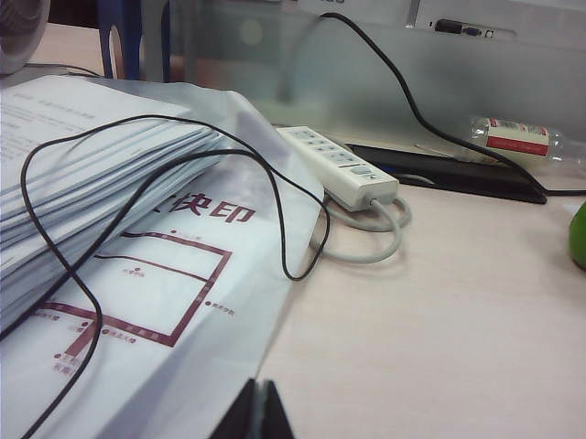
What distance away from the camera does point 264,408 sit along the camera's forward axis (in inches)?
3.42

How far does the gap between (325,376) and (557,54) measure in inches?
21.80

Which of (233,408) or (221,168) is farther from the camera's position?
(221,168)

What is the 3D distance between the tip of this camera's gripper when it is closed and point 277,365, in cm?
19.1

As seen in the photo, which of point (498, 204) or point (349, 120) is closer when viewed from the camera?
point (498, 204)

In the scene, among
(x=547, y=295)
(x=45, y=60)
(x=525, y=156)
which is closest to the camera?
(x=547, y=295)

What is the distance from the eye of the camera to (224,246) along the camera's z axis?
0.332 m

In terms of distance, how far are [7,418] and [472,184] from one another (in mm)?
514

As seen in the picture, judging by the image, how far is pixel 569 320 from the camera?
1.123 ft

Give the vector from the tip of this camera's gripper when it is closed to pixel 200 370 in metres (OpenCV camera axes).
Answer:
(-0.051, 0.053, 0.156)

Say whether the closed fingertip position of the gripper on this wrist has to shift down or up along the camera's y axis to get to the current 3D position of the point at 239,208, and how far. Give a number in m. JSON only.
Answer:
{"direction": "up", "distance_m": 0.049}

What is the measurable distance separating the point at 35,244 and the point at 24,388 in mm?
87

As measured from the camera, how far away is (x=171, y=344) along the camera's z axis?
0.252 meters

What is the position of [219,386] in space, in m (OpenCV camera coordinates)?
(-0.049, 0.100, 0.251)

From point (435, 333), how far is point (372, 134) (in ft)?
1.357

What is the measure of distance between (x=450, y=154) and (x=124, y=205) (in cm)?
47.6

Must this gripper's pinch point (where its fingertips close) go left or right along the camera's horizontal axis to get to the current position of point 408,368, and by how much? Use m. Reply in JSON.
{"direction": "right", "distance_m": 0.083}

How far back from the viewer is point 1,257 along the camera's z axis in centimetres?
24.3

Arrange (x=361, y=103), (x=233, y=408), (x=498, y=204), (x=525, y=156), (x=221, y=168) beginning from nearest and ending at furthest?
(x=233, y=408) → (x=221, y=168) → (x=498, y=204) → (x=525, y=156) → (x=361, y=103)

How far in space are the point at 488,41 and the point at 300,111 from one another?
0.280 meters

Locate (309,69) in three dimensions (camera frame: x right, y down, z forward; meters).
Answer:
(0.014, -0.227, 0.622)

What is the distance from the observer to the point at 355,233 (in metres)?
0.423

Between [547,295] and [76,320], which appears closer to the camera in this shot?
[76,320]

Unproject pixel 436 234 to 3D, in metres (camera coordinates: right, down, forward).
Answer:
(0.142, 0.015, 0.437)

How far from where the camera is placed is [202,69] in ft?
2.108

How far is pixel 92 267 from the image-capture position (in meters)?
0.295

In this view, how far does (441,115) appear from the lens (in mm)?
634
